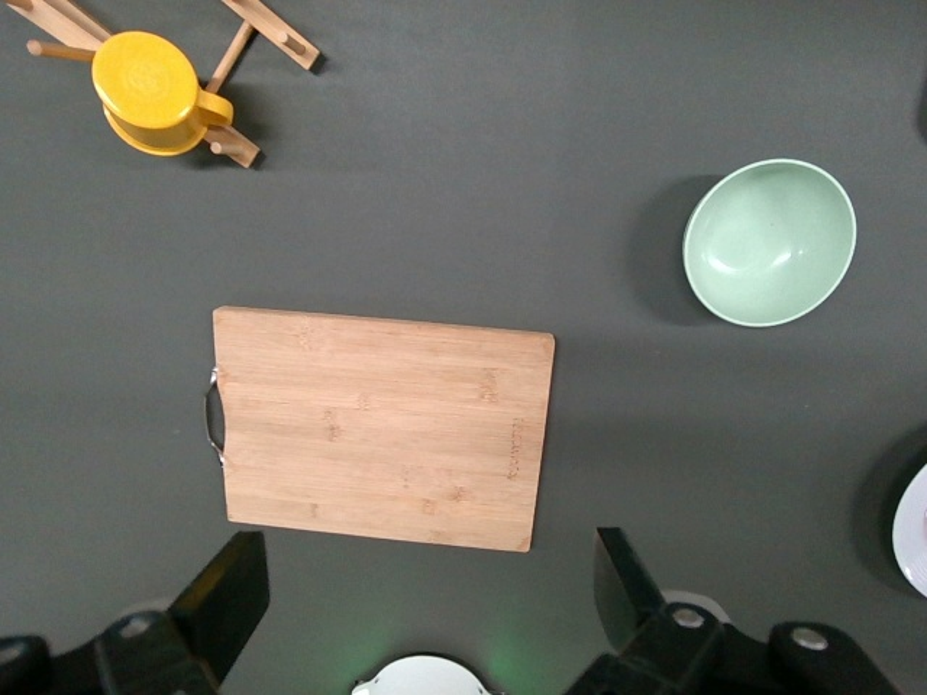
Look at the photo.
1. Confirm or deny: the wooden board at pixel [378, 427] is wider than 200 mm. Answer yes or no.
yes
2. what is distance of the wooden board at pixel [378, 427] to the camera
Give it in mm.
around 564 mm
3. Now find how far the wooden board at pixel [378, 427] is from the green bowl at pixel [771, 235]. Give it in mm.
around 403 mm
